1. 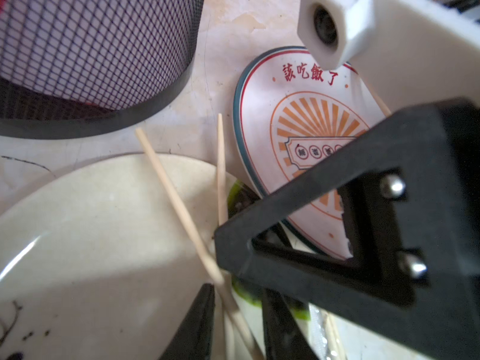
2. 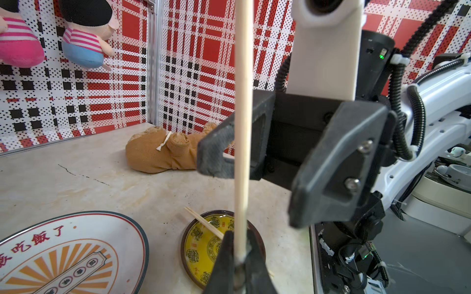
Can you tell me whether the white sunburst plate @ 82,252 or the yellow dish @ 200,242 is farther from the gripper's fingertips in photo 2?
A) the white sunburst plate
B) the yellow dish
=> A
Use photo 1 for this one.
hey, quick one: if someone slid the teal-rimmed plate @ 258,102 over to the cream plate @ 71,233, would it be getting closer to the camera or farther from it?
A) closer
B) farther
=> A
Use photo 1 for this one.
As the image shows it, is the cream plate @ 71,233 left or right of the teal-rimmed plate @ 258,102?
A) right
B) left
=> B
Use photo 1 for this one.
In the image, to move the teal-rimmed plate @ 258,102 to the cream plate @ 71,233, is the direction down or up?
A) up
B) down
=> B
